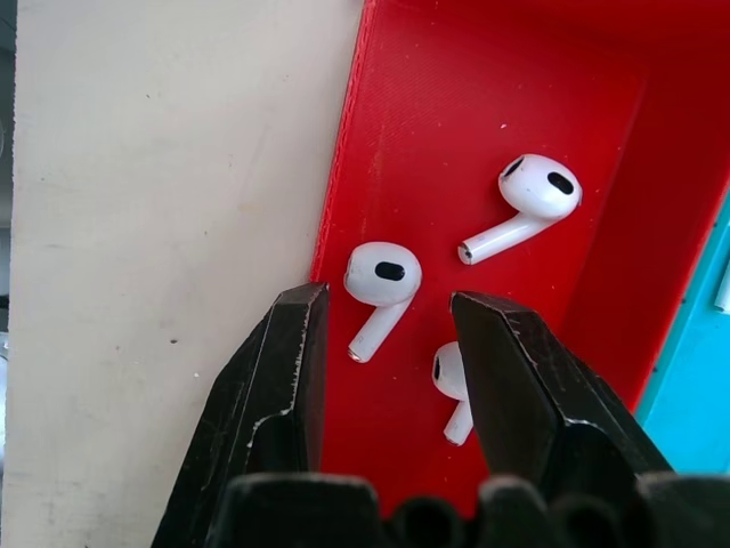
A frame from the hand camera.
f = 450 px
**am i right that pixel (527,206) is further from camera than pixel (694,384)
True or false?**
false

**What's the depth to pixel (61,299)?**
~10.7 cm

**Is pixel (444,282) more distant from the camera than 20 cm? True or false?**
false

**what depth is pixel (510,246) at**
~11.0 cm

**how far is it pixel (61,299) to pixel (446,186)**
~9.6 cm

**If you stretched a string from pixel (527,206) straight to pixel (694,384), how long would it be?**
~7.7 cm

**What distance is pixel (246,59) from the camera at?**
~10.1 cm

